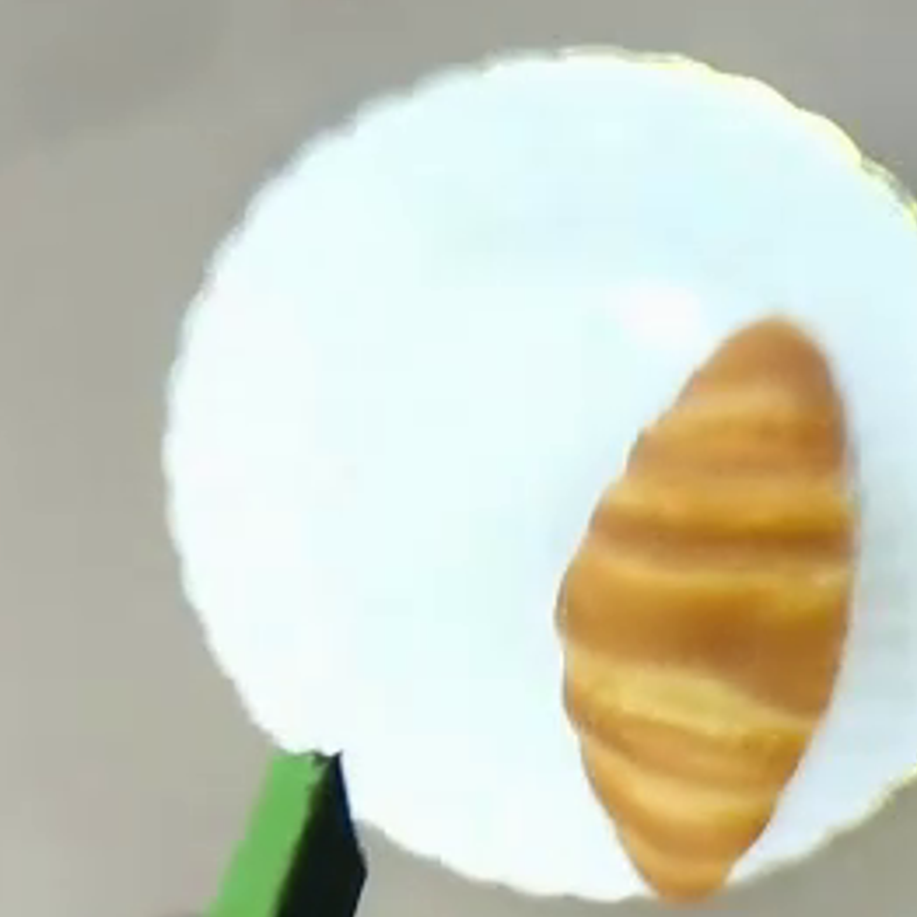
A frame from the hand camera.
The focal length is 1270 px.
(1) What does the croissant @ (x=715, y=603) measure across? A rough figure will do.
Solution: Around 7 cm, I'd say.
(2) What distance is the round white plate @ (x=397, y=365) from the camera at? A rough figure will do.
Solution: About 32 cm from the camera.
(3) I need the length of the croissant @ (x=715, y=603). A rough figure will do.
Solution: Estimated 12 cm.
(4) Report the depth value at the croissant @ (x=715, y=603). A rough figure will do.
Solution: 28 cm.
